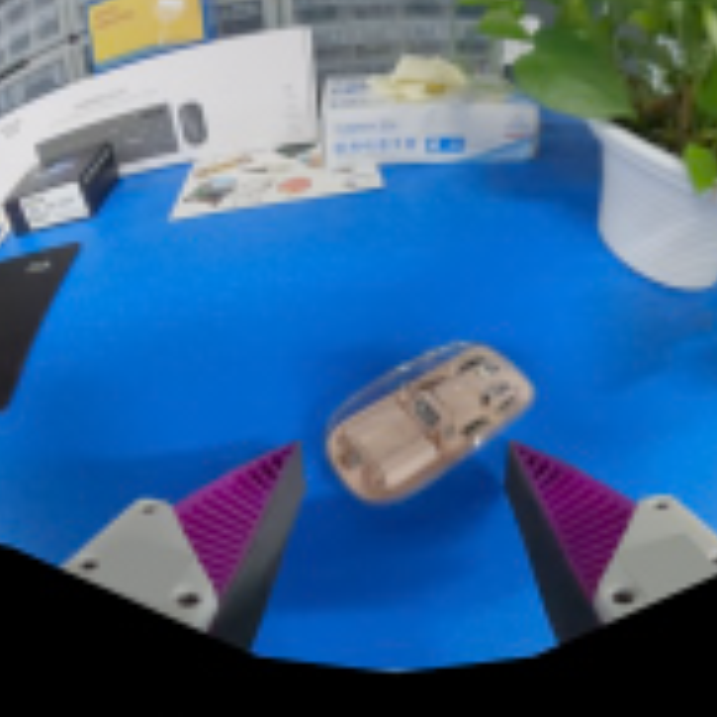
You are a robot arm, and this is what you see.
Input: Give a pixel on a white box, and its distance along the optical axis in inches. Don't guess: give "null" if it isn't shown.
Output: (150, 106), 15.5 inches
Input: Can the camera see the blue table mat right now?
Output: Yes
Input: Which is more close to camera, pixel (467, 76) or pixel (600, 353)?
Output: Pixel (600, 353)
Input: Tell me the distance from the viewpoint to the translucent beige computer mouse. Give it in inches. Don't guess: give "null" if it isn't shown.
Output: 8.3 inches
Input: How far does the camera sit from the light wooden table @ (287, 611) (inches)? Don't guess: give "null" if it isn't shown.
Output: null
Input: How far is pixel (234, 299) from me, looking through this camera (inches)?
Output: 11.7 inches
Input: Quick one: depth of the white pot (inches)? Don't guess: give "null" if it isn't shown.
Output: 8.0 inches
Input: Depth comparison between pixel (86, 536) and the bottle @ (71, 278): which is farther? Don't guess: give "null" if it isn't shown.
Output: null
